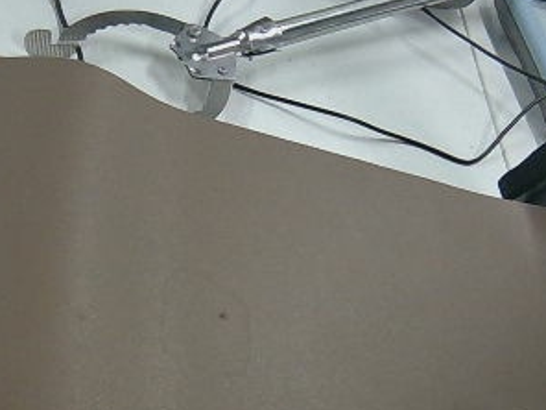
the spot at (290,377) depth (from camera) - 34.3 centimetres
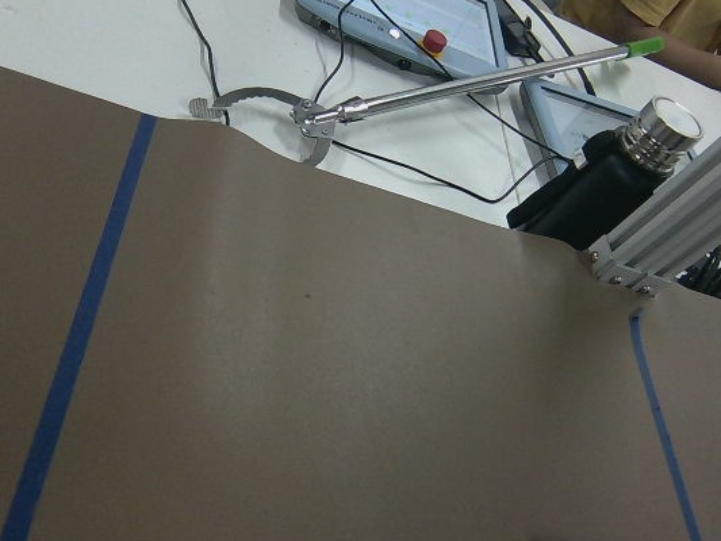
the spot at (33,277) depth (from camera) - 32.7 centimetres
